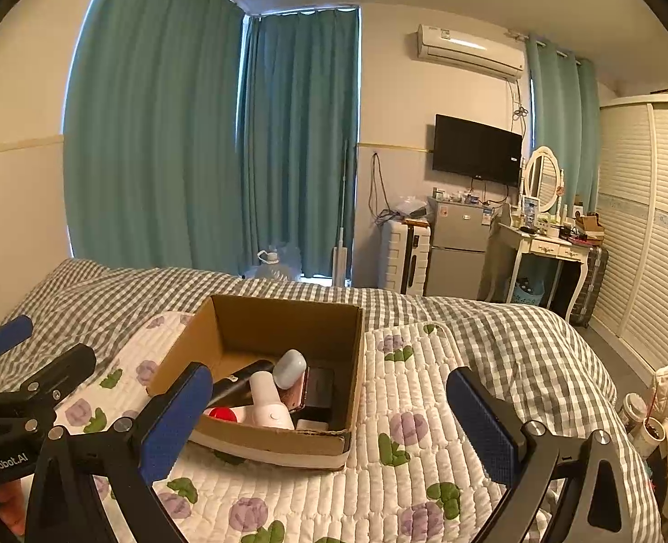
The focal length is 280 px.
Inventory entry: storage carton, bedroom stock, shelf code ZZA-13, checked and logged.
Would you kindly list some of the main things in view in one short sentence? There is a bed with a flowered quilt, a cardboard box of items, teal curtains, a suitcase, a small fridge, a television, an air conditioner and a dressing table.
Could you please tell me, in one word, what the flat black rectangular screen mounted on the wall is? Television
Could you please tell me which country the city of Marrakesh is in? Morocco
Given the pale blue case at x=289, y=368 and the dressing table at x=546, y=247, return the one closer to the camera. pale blue case
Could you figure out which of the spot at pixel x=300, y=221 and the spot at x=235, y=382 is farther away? spot at pixel x=300, y=221
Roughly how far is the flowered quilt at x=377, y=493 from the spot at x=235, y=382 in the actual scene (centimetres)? 22.0
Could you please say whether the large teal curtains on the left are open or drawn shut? Mostly drawn shut
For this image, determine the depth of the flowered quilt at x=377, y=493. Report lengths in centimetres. 22.2
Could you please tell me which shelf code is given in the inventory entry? The shelf code given is ZZA-13.
